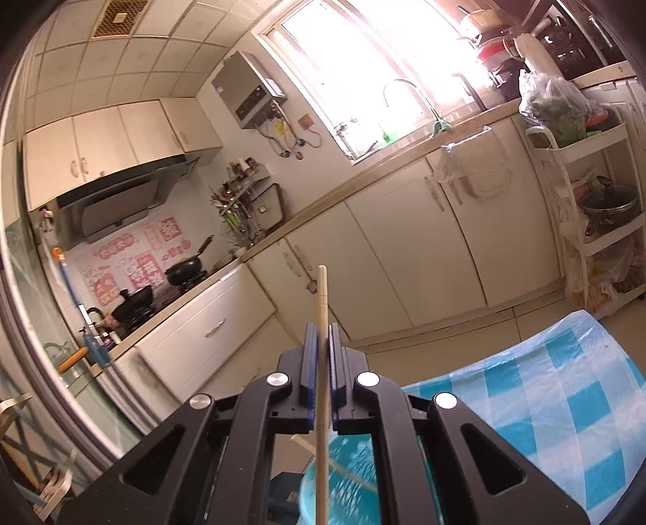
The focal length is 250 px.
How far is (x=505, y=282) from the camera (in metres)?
0.79

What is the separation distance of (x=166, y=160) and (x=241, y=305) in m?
1.02

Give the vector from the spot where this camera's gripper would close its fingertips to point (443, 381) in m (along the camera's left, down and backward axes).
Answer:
(-0.192, 0.140, -0.206)

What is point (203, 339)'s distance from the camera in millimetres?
1026

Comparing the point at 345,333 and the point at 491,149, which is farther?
the point at 345,333

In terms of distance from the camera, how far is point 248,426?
5.9 centimetres

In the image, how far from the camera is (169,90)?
1.29 metres

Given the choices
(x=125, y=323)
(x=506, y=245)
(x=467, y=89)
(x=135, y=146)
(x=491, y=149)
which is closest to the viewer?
(x=491, y=149)

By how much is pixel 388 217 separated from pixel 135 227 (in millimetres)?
1642

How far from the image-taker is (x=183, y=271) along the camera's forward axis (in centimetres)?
130.7

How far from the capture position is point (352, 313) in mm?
1217

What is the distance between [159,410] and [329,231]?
1093mm

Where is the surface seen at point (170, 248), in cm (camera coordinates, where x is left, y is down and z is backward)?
(111.0, -15.9, -156.6)

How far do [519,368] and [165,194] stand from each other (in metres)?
2.01

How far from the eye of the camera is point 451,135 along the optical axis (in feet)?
2.15

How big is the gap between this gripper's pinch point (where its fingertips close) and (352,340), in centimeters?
123.9

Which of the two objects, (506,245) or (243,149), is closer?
(506,245)

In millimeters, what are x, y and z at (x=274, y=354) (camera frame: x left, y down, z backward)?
(277, 479, -1347)

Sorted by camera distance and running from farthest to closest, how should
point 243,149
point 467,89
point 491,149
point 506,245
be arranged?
1. point 243,149
2. point 467,89
3. point 506,245
4. point 491,149

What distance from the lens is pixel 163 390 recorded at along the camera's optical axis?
81.2cm

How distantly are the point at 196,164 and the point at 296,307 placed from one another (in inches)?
52.00

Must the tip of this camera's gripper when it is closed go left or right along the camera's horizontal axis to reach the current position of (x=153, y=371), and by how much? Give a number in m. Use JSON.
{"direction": "left", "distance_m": 0.706}

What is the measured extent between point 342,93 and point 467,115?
758 mm

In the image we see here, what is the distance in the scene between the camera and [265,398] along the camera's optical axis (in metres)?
0.07

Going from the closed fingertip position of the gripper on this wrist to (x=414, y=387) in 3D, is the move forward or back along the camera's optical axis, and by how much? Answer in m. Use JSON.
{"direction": "forward", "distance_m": 0.233}

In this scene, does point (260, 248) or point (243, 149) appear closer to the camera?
point (260, 248)

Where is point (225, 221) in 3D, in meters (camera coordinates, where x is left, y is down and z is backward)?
(0.768, -0.387, -1.824)
